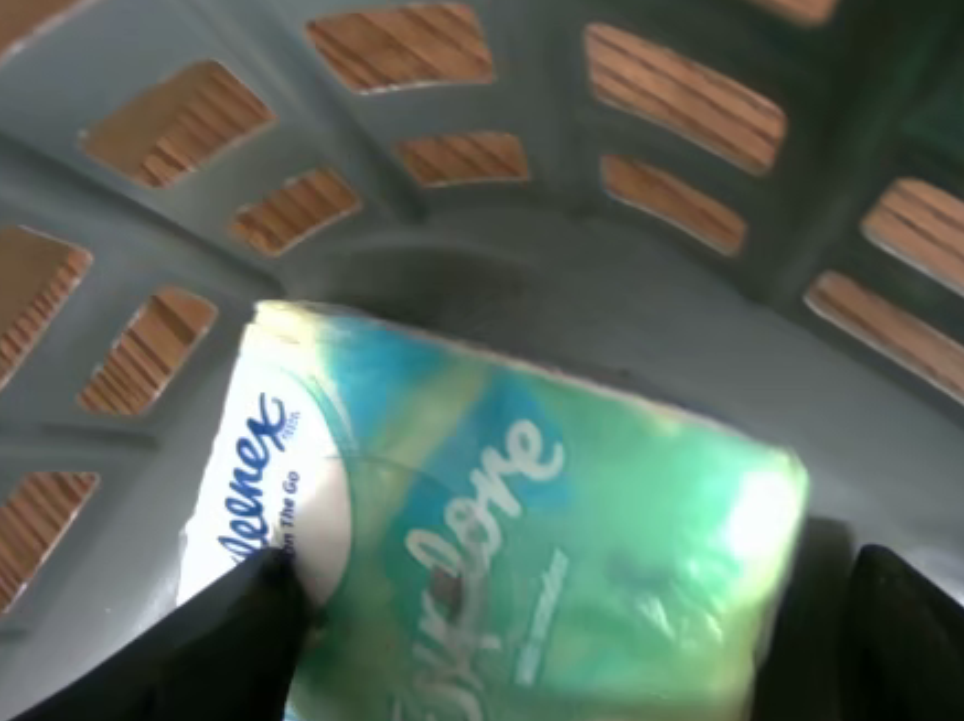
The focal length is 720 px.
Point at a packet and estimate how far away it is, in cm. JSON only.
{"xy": [534, 528], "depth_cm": 7.9}
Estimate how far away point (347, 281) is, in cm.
11.2
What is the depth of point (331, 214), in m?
0.107
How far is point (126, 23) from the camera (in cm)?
6.6
